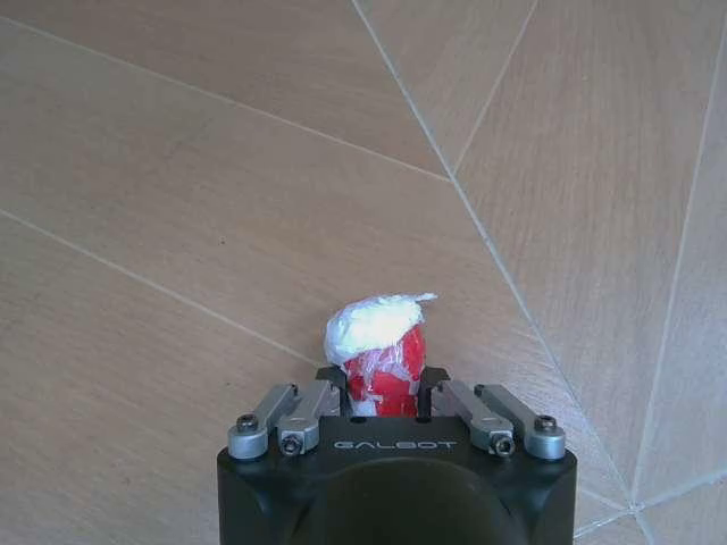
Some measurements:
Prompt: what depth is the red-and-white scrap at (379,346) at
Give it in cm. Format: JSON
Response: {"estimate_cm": 18.7}

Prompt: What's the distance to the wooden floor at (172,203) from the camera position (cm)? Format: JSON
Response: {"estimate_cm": 28.0}

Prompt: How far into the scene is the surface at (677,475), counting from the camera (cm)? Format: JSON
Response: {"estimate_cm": 20.9}

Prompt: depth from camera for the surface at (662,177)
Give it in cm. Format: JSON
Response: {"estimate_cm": 28.4}

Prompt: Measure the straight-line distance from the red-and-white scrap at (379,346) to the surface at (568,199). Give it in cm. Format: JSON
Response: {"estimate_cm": 17.1}

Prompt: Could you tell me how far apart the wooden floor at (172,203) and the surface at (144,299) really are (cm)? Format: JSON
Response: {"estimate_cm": 6.5}

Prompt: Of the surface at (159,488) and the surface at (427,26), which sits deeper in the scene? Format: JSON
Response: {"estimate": "surface at (427,26)"}

